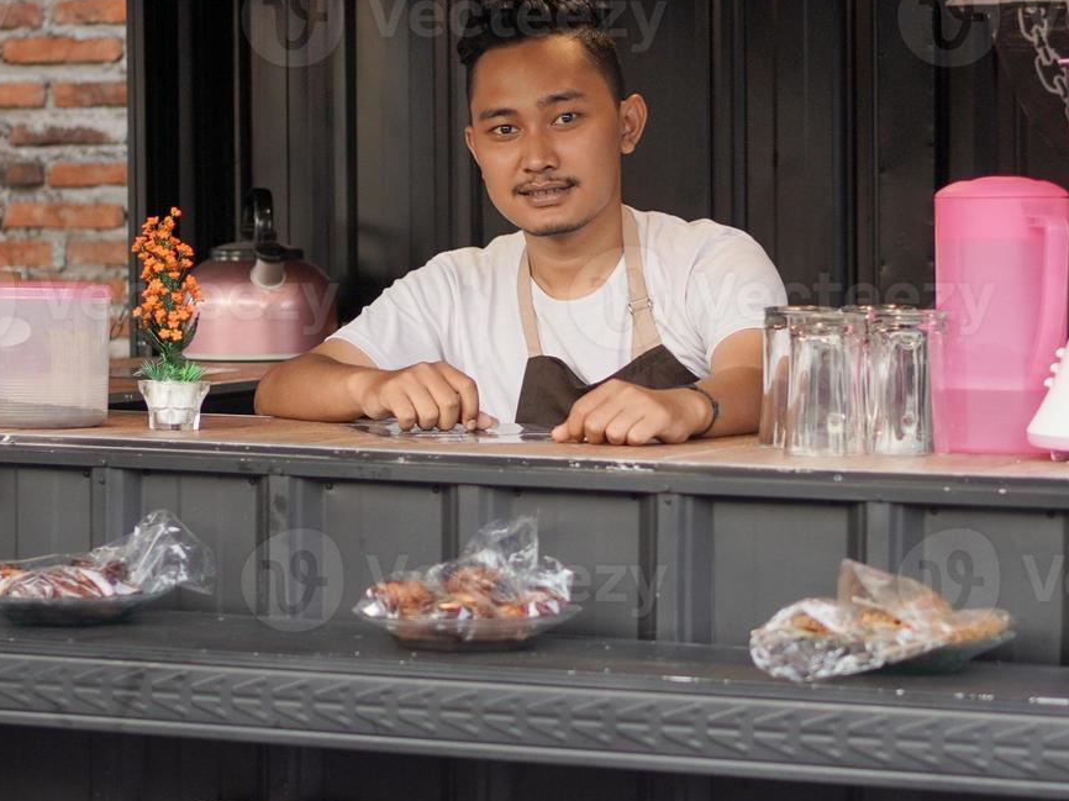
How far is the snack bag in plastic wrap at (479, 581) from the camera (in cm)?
226.4
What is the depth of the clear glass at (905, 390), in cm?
241.6
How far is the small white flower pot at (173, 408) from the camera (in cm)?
268.6
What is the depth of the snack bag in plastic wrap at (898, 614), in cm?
210.0
